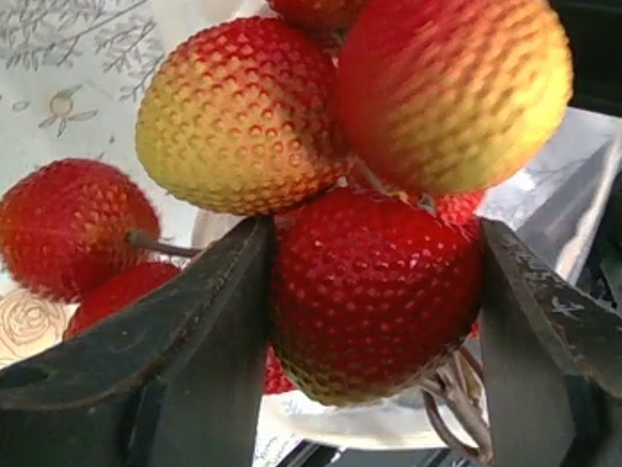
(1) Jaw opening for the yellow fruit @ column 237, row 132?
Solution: 0.034 meters
